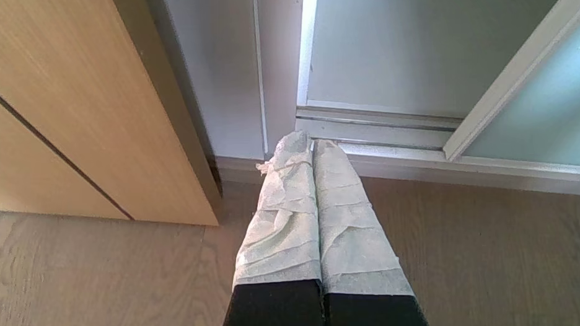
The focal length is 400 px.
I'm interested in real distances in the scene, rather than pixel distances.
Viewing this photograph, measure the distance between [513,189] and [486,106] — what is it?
274mm

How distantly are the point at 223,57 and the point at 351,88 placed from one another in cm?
38.0

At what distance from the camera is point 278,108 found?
60.2 cm

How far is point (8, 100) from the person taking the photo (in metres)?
0.38

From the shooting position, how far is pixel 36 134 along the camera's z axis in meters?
0.44

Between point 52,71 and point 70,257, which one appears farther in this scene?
point 70,257

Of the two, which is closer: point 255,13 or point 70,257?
point 255,13

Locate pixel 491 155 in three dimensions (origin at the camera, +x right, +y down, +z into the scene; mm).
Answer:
(357, -13, 742)

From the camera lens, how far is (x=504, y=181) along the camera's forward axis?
2.602 ft

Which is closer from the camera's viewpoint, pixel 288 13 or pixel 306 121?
pixel 288 13

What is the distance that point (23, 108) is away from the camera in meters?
0.39

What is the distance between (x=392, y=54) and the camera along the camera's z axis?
84.3 centimetres

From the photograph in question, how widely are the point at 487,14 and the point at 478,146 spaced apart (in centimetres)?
35.3

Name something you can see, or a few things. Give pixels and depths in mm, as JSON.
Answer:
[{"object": "light wood panel", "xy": [0, 87], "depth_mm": 356}]

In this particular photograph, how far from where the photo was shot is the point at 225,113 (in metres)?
0.60

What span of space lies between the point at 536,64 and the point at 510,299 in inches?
16.37

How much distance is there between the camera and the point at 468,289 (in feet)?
2.38

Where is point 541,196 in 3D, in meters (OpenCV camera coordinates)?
(0.484, 0.065, 0.809)
